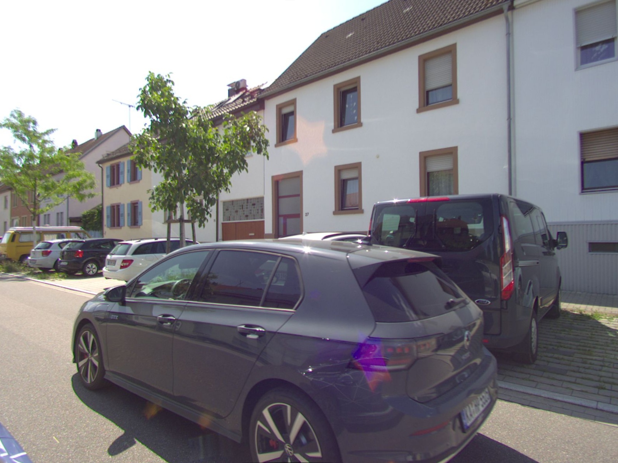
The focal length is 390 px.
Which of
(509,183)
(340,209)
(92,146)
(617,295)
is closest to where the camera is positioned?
(617,295)

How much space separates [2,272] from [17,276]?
5.12ft

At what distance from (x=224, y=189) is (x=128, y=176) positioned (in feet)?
62.2

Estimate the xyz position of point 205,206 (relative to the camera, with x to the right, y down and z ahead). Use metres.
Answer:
(-2.50, -0.58, 9.17)

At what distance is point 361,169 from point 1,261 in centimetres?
1824

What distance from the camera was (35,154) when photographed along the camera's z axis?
16558 mm

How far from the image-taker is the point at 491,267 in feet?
5.91

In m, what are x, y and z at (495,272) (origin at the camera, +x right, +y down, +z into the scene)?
(0.85, 0.19, 1.81)

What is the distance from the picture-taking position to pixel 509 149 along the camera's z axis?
10793mm

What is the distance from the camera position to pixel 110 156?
2914cm

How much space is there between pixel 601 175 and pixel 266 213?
1186 centimetres

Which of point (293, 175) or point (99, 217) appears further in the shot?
point (99, 217)

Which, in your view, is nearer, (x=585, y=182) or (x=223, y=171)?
(x=223, y=171)

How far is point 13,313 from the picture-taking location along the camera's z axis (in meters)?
7.72

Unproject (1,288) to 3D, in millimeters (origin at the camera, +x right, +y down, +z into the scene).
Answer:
(-9958, 1778, 12057)

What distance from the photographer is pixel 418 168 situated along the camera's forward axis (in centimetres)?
1247

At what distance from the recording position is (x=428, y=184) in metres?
12.5

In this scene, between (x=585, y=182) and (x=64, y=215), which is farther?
(x=64, y=215)

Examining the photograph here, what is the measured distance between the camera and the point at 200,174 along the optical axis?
9229mm

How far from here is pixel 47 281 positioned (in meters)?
13.8

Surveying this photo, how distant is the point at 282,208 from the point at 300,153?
261 centimetres

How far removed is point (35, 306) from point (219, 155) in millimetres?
5395

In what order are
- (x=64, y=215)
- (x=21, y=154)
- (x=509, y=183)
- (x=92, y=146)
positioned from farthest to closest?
(x=92, y=146) > (x=64, y=215) > (x=21, y=154) > (x=509, y=183)
